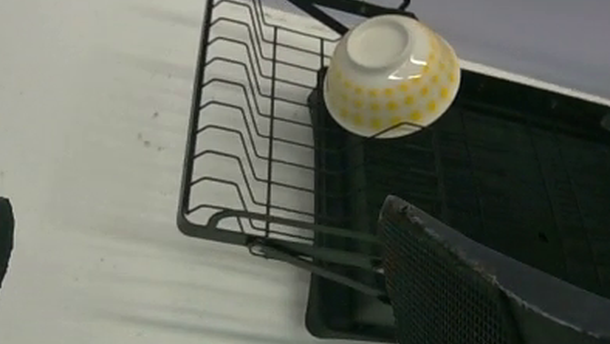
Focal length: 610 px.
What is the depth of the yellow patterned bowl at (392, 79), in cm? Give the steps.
Actual span ~ 11.0 cm
Edge pixels: (327, 76), (459, 76)
Span in pixels = 459 - 327 = 132 px
Depth = focal length * actual span / span in pixels = 610 * 11.0 / 132 = 50.8 cm
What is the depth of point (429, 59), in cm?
49.3
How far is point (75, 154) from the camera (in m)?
0.59
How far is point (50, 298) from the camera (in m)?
0.52
